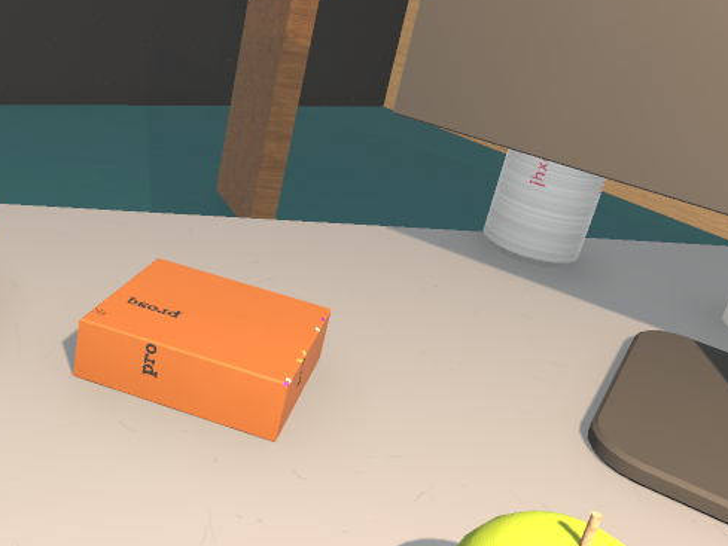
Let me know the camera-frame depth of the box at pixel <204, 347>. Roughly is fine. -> Roughly 319 millimeters.
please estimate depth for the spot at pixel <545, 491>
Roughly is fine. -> Roughly 335 millimeters.
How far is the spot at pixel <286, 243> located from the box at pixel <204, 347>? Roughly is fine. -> Roughly 205 millimeters.
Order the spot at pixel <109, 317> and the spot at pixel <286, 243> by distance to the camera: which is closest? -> The spot at pixel <109, 317>.
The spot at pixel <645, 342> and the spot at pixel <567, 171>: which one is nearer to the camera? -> The spot at pixel <645, 342>.
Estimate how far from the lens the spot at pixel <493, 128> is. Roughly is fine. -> Roughly 425 millimeters.
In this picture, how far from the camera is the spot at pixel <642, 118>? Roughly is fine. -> Roughly 395 millimeters.
